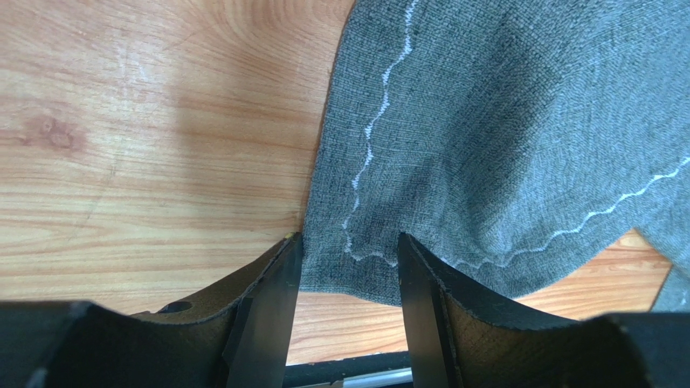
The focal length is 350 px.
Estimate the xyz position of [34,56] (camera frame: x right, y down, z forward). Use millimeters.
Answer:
(-91, -40, 100)

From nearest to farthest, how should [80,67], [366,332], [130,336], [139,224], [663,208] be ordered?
[130,336]
[80,67]
[139,224]
[366,332]
[663,208]

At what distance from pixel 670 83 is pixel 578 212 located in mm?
76

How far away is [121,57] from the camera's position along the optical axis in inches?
4.18

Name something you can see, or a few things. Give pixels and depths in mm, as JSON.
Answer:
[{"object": "napkin", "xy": [502, 121], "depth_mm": 145}]

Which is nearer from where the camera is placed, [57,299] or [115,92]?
[115,92]

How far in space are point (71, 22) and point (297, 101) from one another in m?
0.069

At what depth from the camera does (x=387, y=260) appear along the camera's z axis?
0.164m

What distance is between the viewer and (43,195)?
0.377ft

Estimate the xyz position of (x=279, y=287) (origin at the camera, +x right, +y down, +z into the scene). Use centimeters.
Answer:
(-2.1, 2.7, 10.5)

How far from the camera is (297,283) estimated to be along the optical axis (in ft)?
0.455

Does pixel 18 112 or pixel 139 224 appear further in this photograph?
pixel 139 224

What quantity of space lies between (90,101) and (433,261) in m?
0.118

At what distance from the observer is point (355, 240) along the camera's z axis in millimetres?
156

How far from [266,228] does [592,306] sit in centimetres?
24.9

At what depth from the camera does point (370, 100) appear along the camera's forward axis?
13.2cm

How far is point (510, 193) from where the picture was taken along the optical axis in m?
0.158

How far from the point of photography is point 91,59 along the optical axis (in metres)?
0.104
